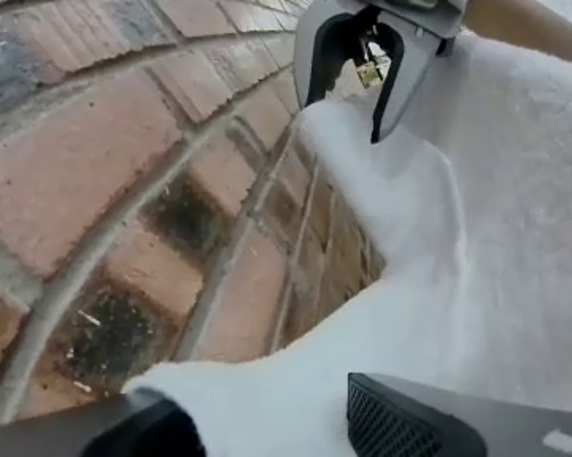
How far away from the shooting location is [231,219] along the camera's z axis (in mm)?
155

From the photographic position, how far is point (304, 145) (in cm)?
31.0

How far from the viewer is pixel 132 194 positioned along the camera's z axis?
3.94 inches

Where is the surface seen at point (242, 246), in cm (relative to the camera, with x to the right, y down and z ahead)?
(-2.9, 1.2, 15.7)

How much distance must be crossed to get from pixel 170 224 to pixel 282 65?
329mm

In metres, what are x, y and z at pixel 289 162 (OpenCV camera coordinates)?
(0.004, -0.071, 0.257)

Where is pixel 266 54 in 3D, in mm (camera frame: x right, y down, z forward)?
(-26, -234, 293)

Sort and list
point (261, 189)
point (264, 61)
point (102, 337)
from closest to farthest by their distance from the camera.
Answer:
point (102, 337) → point (261, 189) → point (264, 61)

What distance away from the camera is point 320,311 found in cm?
23.0

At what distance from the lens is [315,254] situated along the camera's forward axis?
0.829ft

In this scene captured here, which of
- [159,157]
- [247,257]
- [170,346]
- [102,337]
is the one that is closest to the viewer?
[102,337]

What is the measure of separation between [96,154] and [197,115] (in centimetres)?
8.1

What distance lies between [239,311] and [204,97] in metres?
0.152

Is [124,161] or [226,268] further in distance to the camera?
[226,268]

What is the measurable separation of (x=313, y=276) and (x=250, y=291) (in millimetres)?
101

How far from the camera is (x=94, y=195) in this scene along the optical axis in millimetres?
84

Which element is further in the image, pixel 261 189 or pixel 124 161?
pixel 261 189

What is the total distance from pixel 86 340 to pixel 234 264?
0.091 m

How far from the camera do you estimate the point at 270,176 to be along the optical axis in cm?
21.5

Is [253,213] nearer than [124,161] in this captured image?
No

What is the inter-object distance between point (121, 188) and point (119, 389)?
8.5 centimetres

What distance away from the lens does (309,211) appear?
26.7 centimetres

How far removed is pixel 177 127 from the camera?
0.439 feet
